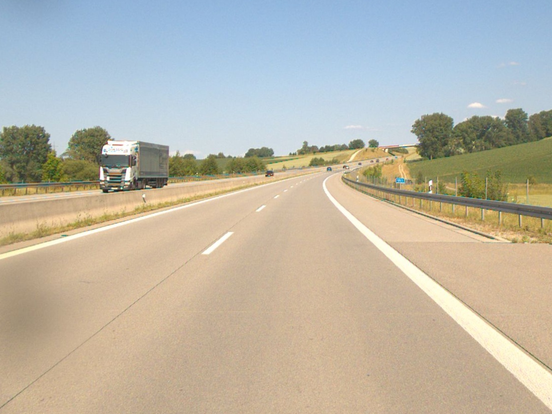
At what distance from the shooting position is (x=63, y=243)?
18128mm

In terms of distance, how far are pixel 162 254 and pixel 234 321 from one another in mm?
7327

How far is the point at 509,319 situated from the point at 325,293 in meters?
2.69

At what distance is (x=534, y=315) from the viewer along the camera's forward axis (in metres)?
8.96

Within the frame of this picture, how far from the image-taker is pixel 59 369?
6.54m

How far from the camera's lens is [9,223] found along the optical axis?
18.7 metres

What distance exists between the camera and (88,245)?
1786 cm

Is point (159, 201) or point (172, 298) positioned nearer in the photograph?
point (172, 298)

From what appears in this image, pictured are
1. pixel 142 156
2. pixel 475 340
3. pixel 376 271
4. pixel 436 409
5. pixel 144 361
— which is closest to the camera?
pixel 436 409

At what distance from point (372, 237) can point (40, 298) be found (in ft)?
37.5

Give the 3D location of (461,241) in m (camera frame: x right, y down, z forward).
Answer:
(4.52, 0.80, 19.43)

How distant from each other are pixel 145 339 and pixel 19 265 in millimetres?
6906

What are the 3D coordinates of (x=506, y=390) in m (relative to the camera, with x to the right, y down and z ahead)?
(1.70, 1.29, 5.91)

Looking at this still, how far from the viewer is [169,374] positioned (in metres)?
6.33

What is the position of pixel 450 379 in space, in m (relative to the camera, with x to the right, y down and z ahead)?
(1.33, 1.25, 6.13)

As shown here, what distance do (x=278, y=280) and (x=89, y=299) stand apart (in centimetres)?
304

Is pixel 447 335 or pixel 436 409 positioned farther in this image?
pixel 447 335

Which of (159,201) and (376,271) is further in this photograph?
(159,201)

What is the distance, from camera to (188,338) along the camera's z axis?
769 centimetres

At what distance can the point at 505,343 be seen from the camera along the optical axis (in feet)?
24.7

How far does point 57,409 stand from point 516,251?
13.0 metres

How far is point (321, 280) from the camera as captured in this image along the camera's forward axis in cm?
1203

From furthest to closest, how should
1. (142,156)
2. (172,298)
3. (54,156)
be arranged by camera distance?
(54,156), (142,156), (172,298)
